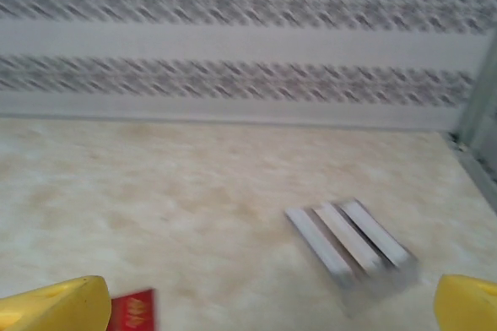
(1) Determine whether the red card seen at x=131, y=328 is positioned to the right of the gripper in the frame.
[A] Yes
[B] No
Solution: B
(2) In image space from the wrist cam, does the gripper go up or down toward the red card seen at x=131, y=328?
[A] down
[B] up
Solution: A
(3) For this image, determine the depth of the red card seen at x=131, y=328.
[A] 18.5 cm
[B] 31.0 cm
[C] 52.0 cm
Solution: B
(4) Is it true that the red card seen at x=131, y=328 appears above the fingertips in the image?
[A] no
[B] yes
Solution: A
